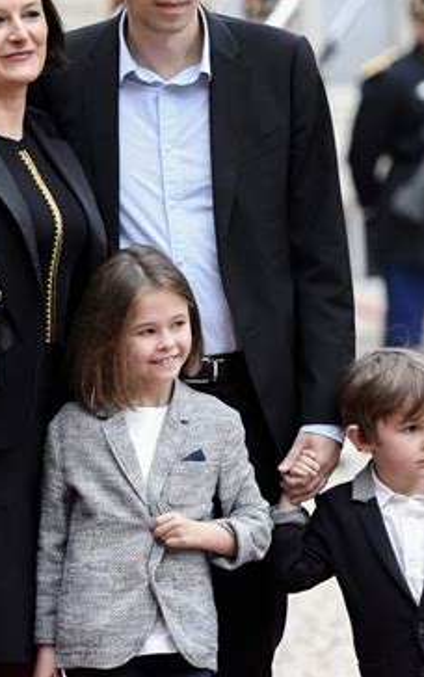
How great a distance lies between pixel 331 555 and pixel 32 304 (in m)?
0.64

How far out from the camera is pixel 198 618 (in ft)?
28.6

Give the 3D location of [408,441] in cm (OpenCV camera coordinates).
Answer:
(31, 16, 887)

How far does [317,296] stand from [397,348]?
0.53 ft

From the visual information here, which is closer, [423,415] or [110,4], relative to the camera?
[423,415]

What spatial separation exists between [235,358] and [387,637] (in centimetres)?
55

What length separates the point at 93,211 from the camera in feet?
29.1

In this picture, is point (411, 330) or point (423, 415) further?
point (411, 330)

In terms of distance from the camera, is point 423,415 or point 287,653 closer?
point 423,415

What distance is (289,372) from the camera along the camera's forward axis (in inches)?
358

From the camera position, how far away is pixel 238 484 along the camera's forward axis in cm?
884

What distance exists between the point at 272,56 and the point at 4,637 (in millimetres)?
1140

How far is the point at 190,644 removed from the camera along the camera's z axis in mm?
8649

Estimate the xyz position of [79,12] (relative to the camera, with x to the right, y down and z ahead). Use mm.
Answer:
(-679, -1666, 28693)

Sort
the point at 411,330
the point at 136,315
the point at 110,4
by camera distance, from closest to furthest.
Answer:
the point at 136,315, the point at 411,330, the point at 110,4

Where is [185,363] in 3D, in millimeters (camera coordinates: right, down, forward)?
(-43, 40, 8874)

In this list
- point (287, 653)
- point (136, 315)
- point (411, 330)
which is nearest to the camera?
point (136, 315)

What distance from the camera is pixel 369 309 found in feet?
96.0

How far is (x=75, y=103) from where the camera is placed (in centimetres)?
904

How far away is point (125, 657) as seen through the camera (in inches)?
339

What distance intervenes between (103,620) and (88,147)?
2.74ft

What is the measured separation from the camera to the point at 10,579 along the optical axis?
8689 millimetres

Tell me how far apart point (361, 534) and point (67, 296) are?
1.96 feet
